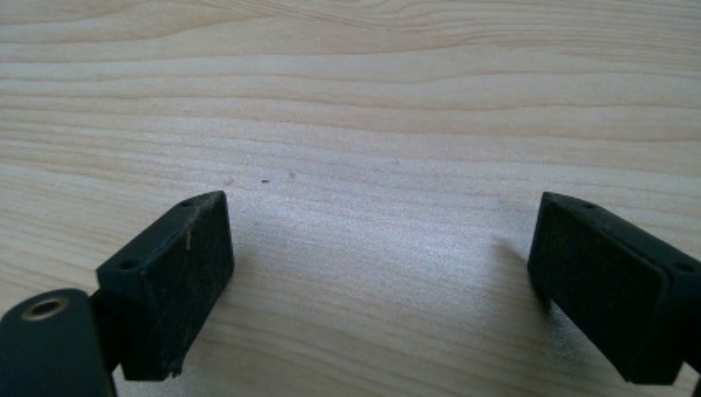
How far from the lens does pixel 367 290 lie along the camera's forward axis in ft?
0.318

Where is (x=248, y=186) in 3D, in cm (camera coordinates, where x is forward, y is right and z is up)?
(11.1, -3.1, 0.4)

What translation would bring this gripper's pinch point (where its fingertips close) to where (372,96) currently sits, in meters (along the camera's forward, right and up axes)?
(0.015, -0.001, 0.042)

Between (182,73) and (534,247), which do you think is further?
(182,73)

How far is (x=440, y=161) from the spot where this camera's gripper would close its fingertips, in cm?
2.7

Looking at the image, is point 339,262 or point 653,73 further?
point 653,73

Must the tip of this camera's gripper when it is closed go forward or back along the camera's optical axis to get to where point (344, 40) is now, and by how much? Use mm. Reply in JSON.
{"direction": "forward", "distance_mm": 28}

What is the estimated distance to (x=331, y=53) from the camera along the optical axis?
13.7 cm

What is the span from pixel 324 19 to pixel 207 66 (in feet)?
0.166

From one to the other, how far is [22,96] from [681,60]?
24.4cm

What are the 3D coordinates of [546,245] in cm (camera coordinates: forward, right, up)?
(8.3, 4.5, -1.1)

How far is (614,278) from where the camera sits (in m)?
0.064

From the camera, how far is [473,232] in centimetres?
10.4

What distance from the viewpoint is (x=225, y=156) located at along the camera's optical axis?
0.382 ft

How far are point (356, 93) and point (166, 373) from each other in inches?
3.99

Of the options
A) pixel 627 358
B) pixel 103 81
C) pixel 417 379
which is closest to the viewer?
pixel 627 358

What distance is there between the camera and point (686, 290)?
0.054 m

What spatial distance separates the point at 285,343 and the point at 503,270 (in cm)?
6.2

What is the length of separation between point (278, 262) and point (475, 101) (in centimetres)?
8.6

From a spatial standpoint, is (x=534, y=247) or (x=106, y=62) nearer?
(x=534, y=247)

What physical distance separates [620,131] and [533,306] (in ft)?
0.236

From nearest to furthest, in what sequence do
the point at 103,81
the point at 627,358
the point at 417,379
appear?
the point at 627,358, the point at 417,379, the point at 103,81

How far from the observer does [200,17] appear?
147 millimetres

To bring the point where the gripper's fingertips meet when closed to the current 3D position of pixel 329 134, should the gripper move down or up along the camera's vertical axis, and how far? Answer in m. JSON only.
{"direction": "up", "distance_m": 0.028}

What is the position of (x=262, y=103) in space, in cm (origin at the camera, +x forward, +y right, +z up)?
(12.6, -3.1, 3.3)

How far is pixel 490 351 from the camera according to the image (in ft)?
0.295

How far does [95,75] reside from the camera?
133 millimetres
